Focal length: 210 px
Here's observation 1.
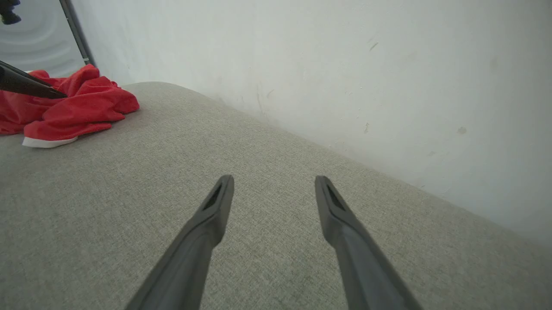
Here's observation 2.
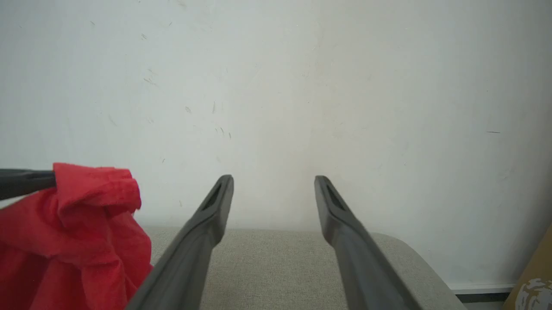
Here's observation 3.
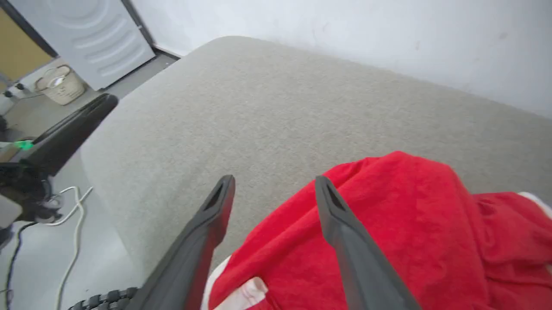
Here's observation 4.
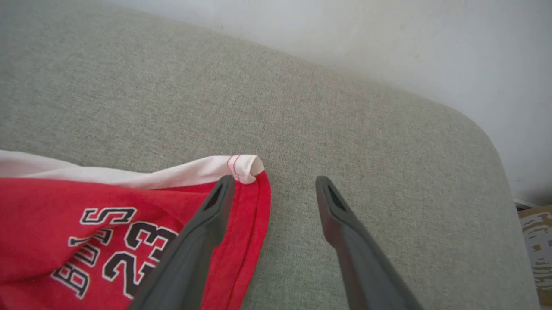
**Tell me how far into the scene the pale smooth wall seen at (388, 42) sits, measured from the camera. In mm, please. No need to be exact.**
315

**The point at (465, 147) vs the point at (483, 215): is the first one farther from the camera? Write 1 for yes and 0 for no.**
1

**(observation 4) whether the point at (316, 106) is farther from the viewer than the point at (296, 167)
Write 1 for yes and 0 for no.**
1

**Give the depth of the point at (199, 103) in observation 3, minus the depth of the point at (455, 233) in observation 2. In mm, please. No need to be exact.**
-188

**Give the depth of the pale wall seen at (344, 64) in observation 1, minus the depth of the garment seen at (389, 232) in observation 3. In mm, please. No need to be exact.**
167

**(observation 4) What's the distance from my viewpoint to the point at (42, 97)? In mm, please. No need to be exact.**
164

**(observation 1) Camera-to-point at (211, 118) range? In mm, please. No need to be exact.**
341

